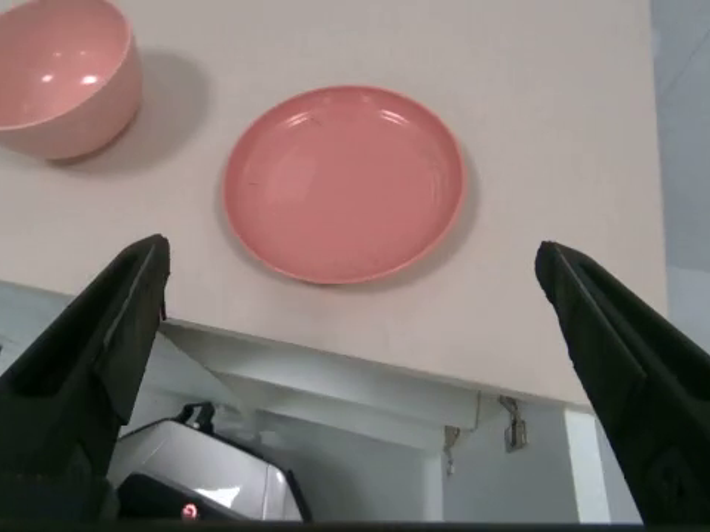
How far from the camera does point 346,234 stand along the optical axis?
1.132 feet

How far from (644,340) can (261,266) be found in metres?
0.27

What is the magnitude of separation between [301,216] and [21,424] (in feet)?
0.96

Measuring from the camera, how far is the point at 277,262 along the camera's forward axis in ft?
1.09

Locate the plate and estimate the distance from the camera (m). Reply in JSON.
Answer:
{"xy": [342, 181], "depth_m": 0.365}

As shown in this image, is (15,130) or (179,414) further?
(179,414)

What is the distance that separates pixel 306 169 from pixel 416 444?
665 millimetres

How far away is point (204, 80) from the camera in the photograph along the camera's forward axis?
427mm

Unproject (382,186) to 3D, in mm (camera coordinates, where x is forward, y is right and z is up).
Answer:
(360, 19, 58)

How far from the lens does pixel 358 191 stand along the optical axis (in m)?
0.36

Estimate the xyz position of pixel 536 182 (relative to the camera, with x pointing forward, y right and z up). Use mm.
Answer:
(365, 132, 61)

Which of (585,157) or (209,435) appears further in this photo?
(209,435)

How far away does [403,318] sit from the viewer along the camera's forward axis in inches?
12.33

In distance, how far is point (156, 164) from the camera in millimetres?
381

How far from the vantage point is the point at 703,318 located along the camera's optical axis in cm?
108.8

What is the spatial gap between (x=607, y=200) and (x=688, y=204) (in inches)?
28.09

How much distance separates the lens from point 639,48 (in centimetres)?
43.3
